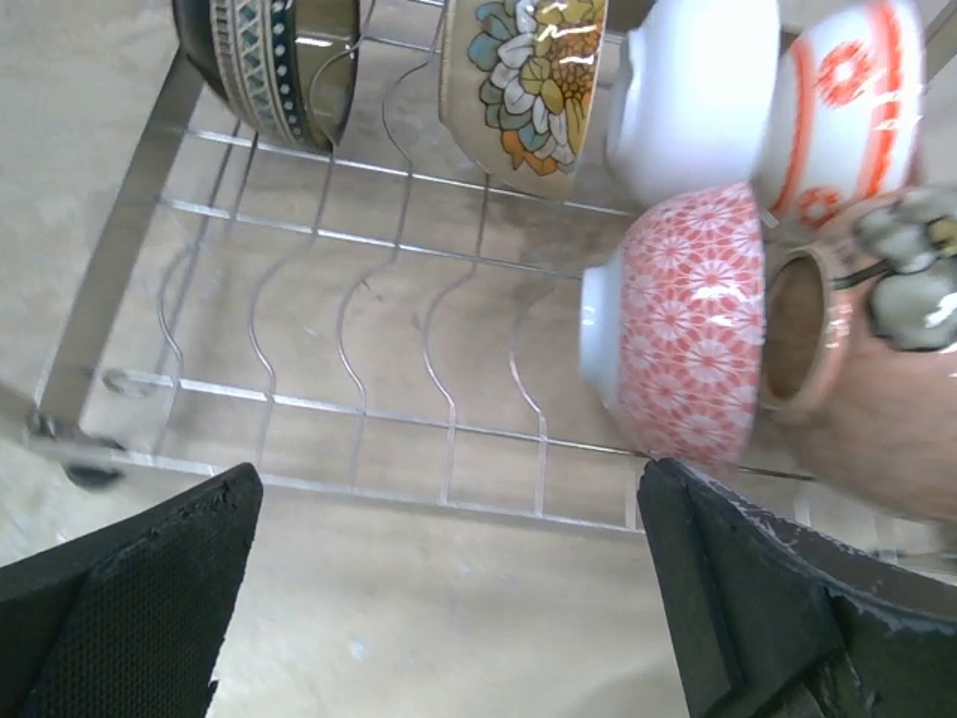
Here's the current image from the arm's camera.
Of the two candidates, the white bowl near <690, 100> and the red-patterned bowl near <673, 295>, the one nearest the TCP is the red-patterned bowl.
The picture puts the floral bowl near <519, 44> at a depth of 26.0 cm.
The side of the gripper that the floral bowl near <519, 44> is on is the right.
